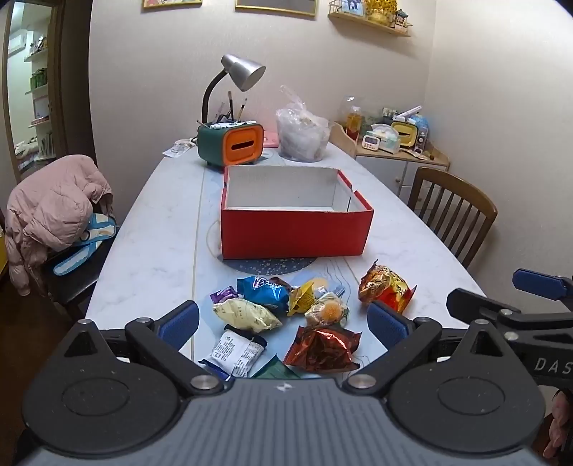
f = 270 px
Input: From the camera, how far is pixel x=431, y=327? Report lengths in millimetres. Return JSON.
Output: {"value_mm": 85}
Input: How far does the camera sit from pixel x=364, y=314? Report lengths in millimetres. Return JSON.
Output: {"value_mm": 410}
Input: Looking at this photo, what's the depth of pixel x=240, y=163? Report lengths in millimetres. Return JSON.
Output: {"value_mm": 860}
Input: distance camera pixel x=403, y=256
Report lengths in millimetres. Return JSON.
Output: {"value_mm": 548}
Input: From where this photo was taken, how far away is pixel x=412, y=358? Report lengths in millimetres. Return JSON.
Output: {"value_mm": 67}
